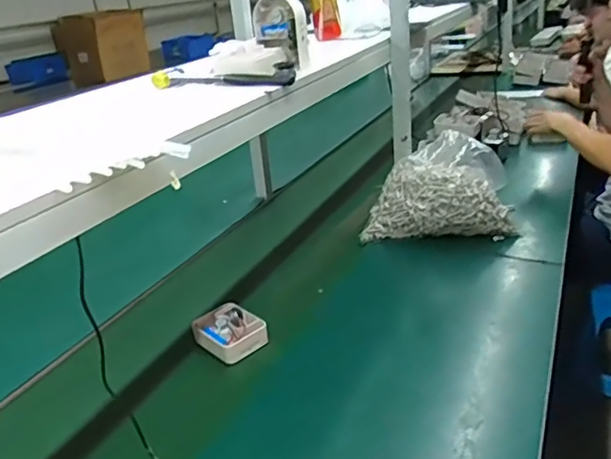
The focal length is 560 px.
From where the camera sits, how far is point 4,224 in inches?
19.48

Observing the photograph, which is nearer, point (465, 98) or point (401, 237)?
point (401, 237)

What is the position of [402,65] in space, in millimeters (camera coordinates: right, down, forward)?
(234, -396, 1355)

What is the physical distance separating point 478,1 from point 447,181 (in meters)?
1.172

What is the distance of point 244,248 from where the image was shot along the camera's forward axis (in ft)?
5.097

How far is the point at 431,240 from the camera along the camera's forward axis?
1.332 m

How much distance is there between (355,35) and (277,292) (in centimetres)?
65.9

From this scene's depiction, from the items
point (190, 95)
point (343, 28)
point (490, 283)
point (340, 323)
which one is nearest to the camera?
point (190, 95)

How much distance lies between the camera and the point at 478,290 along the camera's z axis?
4.225 ft

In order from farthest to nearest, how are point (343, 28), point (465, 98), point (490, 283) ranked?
point (465, 98) → point (343, 28) → point (490, 283)

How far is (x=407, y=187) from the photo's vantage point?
128.7cm

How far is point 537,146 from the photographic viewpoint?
178.1cm

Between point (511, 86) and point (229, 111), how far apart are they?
2187 mm

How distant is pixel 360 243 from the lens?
4.366 ft

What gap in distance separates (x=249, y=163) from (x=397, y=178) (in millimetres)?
480

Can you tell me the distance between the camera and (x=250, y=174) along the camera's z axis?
1.621 metres

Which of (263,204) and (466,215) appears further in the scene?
(263,204)

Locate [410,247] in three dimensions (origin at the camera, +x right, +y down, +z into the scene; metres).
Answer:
(0.249, 0.043, 1.330)

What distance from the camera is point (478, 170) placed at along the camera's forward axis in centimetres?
128.3

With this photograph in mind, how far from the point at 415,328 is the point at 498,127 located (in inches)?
35.26

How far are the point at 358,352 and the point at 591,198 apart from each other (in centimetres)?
93.7

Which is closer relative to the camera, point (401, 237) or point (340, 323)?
point (340, 323)

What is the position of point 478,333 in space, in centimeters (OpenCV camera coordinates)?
(32.5, 19.4, 104.8)
